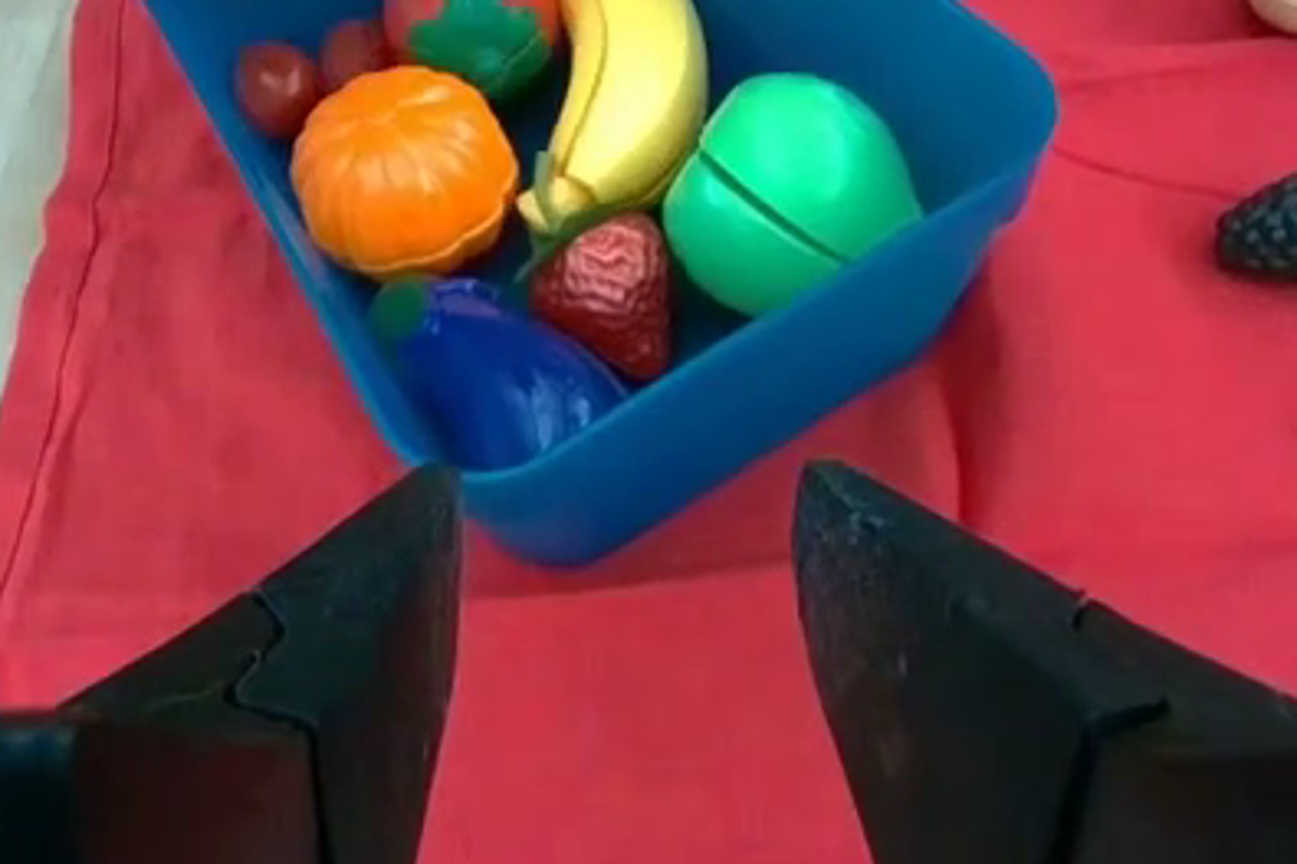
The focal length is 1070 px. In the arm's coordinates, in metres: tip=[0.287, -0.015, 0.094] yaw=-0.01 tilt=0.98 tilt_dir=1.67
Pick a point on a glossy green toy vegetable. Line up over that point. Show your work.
Glossy green toy vegetable: at (796, 192)
Where the gripper would land: (688, 763)
Offset right in the picture ≈ 0.030 m
Offset up in the picture ≈ 0.090 m
Picture right, in the arm's axes = (cos(yaw), sin(yaw)) = (cos(-0.01), sin(-0.01)) = (1.000, -0.010)
Picture up, in the arm's axes = (-sin(yaw), cos(yaw)) = (0.010, 1.000)
Move = offset right × picture right + offset up × picture up = 0.030 × (1.000, -0.010) + 0.090 × (0.010, 1.000) = (0.031, 0.090) m
New position = tip + move = (0.287, -0.015) + (0.031, 0.090) = (0.318, 0.075) m
Length of the move = √(0.031² + 0.090²) = 0.095 m
Lined up already (within 0.02 m)? 0.095 ≥ 0.02, so no
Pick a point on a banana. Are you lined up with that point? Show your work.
Banana: at (628, 129)
Where the gripper would land: (688, 763)
Offset right in the picture ≈ -0.001 m
Offset up in the picture ≈ 0.127 m
Picture right, in the arm's axes = (cos(yaw), sin(yaw)) = (cos(-0.01), sin(-0.01)) = (1.000, -0.010)
Picture up, in the arm's axes = (-sin(yaw), cos(yaw)) = (0.010, 1.000)
Move = offset right × picture right + offset up × picture up = -0.001 × (1.000, -0.010) + 0.127 × (0.010, 1.000) = (0.000, 0.127) m
New position = tip + move = (0.287, -0.015) + (0.000, 0.127) = (0.287, 0.112) m
Length of the move = √(0.000² + 0.127²) = 0.127 m
Lined up (within 0.02 m)? 0.127 ≥ 0.02, so no
